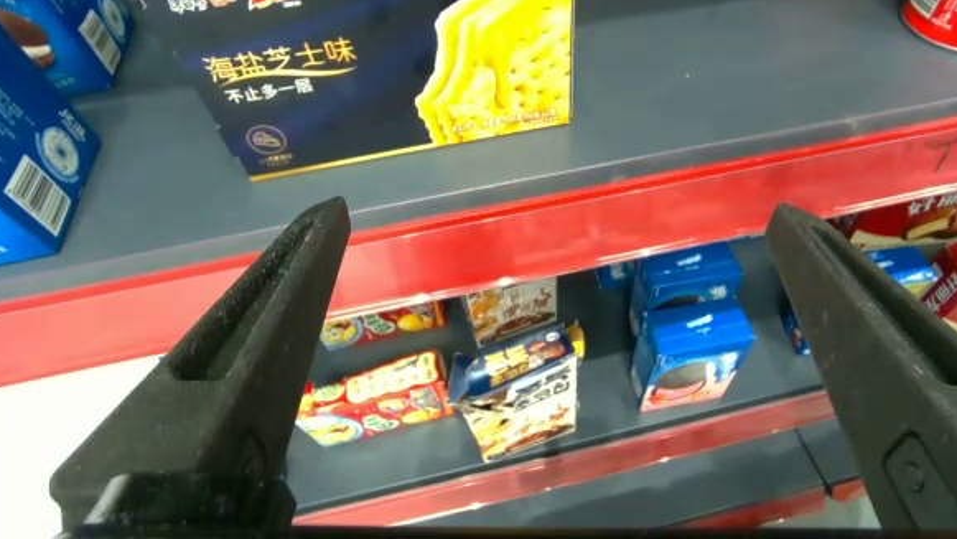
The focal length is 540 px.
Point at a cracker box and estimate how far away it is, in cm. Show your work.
Location: (368, 51)
Edges: (178, 61), (570, 61)
Size in pixels = 570 - 178 = 392 px
Actual size ≈ 15.7 cm
Distance = focal length · actual size / size in pixels = 540 · 15.7 / 392 = 21.6 cm
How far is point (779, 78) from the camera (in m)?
0.29
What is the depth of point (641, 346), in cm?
54.5
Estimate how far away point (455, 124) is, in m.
0.25
